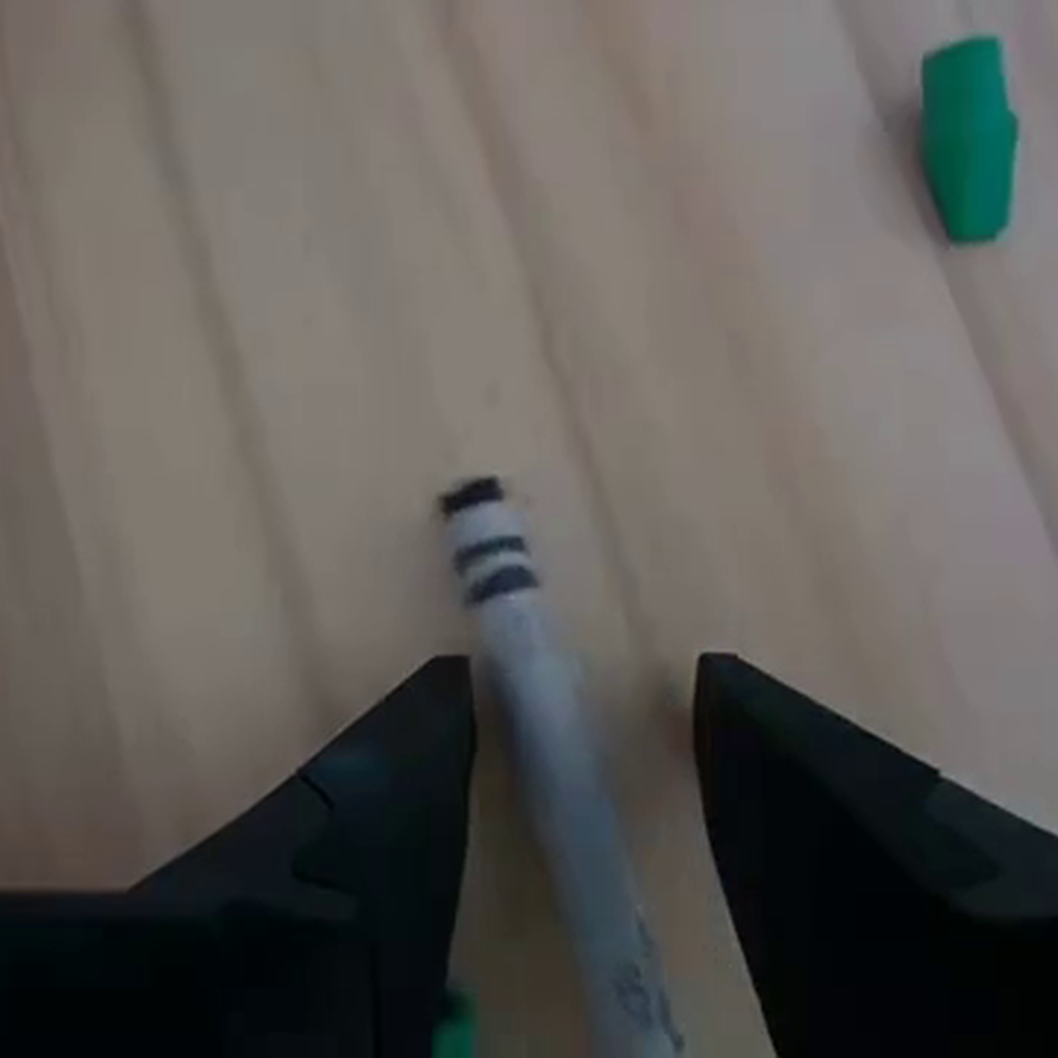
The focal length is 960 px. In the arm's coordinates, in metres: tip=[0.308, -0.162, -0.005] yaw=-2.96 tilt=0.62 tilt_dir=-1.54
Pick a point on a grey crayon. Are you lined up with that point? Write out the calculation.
Grey crayon: pixel (524, 662)
Going straight down, the gripper lands at: (583, 696)
Offset right in the image ≈ -0.007 m
Offset up in the image ≈ 0.004 m
Image right, in the arm's axes = (cos(yaw), sin(yaw)) = (cos(-2.96), sin(-2.96)) = (-0.984, -0.181)
Image up, in the arm's axes = (-sin(yaw), cos(yaw)) = (0.181, -0.984)
Move = offset right · image right + offset up · image up = -0.007 · (-0.984, -0.181) + 0.004 · (0.181, -0.984) = (0.008, -0.003) m
Goal = tip + move = (0.308, -0.162) + (0.008, -0.003) = (0.316, -0.165) m
Length of the move = √(0.008² + (-0.003)²) = 0.009 m
Lined up (within 0.02 m)? 0.009 < 0.02, so yes
